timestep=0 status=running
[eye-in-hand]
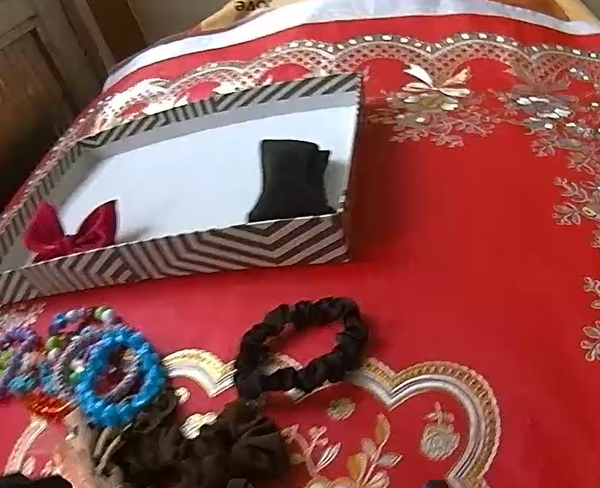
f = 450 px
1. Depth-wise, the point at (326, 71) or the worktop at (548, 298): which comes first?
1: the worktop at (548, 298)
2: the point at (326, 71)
1
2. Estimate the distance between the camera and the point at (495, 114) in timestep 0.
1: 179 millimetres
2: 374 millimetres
2
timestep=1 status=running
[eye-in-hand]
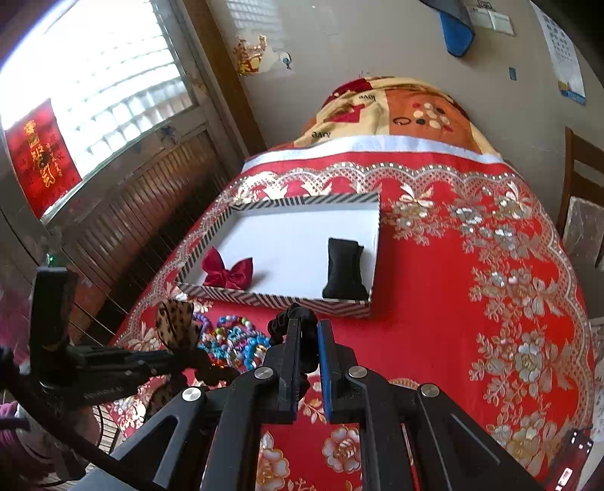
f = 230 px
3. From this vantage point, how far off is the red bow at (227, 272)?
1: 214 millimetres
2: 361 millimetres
2
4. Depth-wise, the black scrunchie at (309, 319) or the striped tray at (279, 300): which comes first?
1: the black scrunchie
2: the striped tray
1
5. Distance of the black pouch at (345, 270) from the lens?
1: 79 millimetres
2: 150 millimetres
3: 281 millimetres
3
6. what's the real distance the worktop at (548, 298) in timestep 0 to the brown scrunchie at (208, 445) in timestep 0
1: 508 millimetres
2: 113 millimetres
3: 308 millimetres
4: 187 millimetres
4
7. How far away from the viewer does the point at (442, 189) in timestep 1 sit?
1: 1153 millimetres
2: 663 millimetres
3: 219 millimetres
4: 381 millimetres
4
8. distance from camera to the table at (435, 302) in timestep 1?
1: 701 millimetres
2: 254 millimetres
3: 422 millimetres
2
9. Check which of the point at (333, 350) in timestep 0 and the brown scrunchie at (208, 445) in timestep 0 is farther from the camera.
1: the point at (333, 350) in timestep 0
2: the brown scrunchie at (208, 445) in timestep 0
1
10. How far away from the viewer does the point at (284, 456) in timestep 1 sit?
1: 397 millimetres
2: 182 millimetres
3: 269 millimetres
2
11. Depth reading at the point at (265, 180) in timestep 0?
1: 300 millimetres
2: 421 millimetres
1
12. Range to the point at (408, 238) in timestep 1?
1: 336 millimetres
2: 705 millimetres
1
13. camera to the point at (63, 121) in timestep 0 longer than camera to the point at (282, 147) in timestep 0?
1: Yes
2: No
1
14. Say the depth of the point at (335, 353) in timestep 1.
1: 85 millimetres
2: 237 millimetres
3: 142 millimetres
1
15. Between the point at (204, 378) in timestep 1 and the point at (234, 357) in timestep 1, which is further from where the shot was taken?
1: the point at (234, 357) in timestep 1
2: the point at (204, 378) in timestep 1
1
